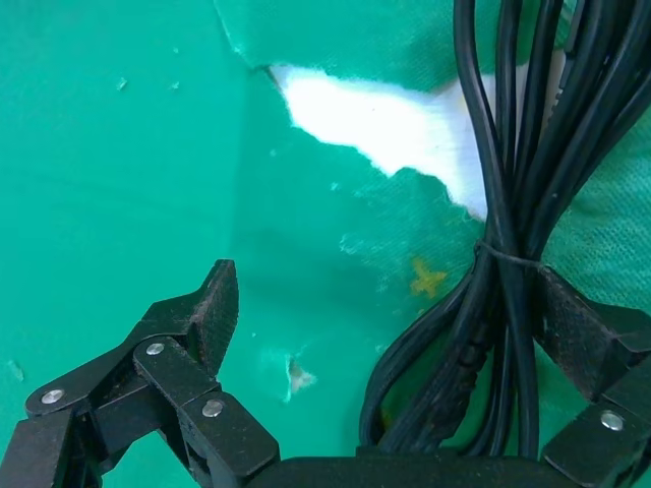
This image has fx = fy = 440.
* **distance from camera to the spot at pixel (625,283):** 14.1 cm
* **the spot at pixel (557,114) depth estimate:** 11.8 cm
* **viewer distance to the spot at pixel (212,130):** 19.8 cm
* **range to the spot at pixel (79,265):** 24.3 cm
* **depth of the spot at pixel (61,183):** 24.0 cm
